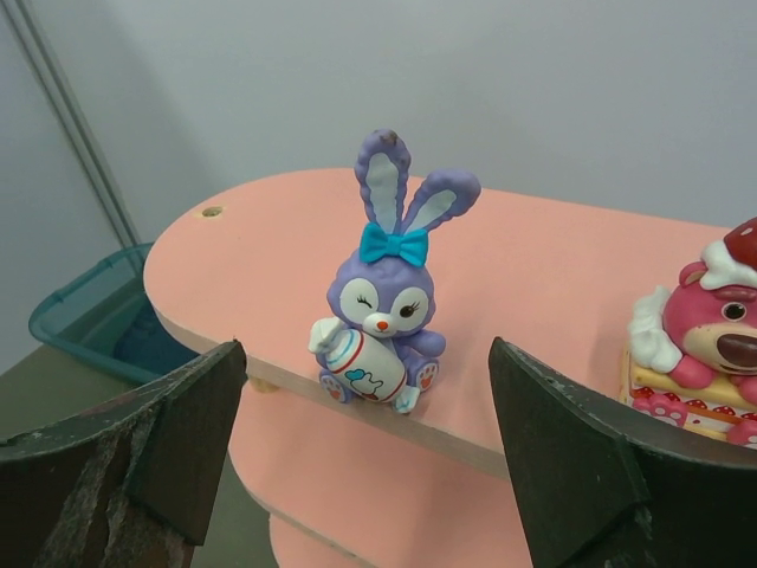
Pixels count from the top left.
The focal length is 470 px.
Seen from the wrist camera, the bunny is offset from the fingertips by 0.4 cm right.
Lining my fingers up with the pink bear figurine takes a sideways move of 9.5 cm right.
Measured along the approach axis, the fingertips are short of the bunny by 1.3 cm.
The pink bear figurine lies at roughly 13.4 cm from the camera.
